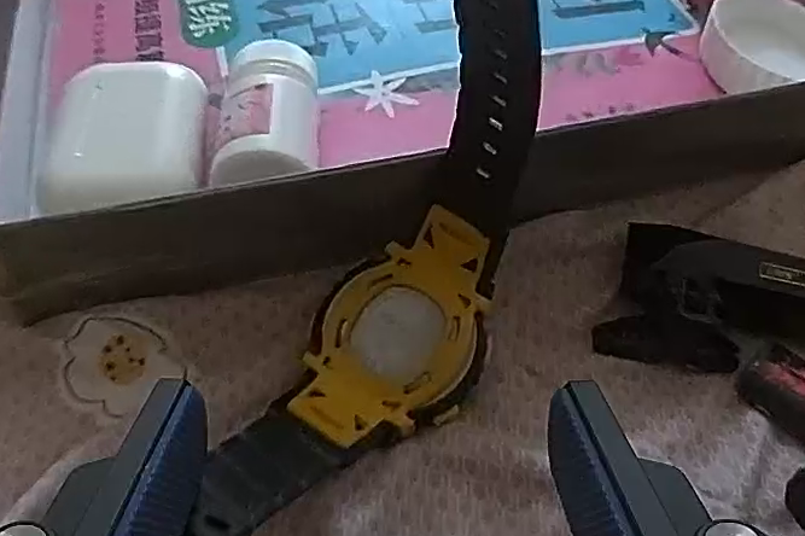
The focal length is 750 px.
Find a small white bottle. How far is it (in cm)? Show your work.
Position in the image: (264, 112)
Endpoints: (221, 112), (319, 112)
Span in the image = 319 − 221 = 98 px
True span ≈ 2.5 cm
Depth = focal length × true span ÷ span in the image = 750 × 2.5 ÷ 98 = 19.1 cm
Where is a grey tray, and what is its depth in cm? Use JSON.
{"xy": [316, 208], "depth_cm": 17.2}
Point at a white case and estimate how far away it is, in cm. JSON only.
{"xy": [120, 155], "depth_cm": 17.9}
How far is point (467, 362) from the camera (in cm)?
17.1
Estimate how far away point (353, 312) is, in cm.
17.9
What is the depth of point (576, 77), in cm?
23.1
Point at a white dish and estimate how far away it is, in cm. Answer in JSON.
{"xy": [771, 40], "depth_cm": 22.8}
